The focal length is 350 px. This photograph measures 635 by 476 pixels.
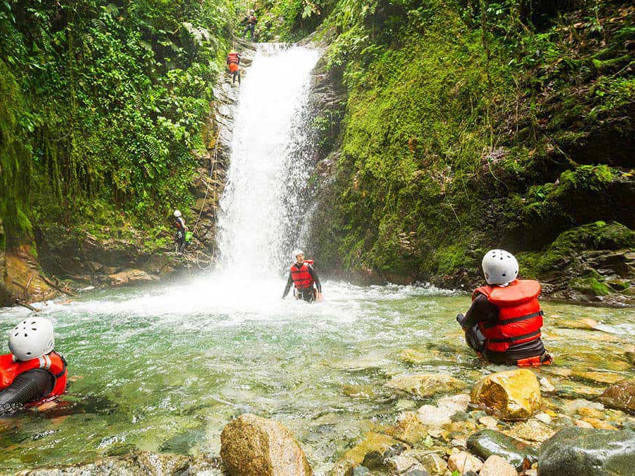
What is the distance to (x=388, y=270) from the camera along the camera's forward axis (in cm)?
854

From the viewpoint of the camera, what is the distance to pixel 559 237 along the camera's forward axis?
5981 mm

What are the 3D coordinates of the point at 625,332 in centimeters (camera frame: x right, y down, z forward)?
(350, 107, 399)

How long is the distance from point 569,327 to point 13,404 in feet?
18.8

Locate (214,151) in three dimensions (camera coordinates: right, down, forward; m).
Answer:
(-3.77, -3.17, 12.86)

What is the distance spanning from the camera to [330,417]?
262 centimetres

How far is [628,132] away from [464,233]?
9.72ft

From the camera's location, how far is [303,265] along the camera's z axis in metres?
7.78

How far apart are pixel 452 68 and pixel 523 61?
164cm

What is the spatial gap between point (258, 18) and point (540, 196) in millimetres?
21669

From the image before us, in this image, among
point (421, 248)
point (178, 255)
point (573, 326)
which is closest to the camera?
point (573, 326)

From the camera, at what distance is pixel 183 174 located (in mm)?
12041

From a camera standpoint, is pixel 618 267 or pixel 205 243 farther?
pixel 205 243

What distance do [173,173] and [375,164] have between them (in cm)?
690

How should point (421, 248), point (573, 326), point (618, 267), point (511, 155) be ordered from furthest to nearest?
point (421, 248) → point (511, 155) → point (618, 267) → point (573, 326)

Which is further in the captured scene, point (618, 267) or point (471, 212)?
point (471, 212)

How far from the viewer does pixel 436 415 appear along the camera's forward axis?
8.08 ft

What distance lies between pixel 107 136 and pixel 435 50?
9453 millimetres

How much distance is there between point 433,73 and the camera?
28.7 feet

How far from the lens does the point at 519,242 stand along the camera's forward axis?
6499mm

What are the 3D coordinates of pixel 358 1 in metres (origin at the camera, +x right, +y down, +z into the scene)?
(1.39, -7.92, 11.73)

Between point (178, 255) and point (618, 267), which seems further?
point (178, 255)

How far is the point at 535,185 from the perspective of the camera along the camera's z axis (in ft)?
20.8
